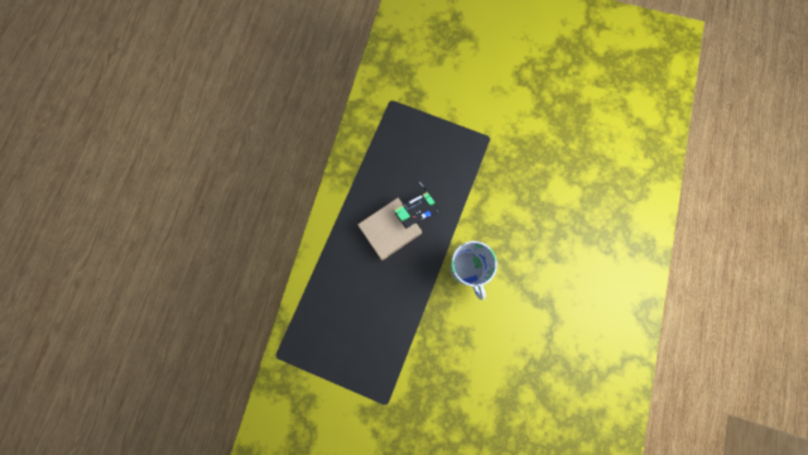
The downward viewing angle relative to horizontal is 78°.
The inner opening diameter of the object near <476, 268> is 83 millimeters.
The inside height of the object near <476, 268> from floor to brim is 92 millimeters.
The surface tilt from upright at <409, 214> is 66°.
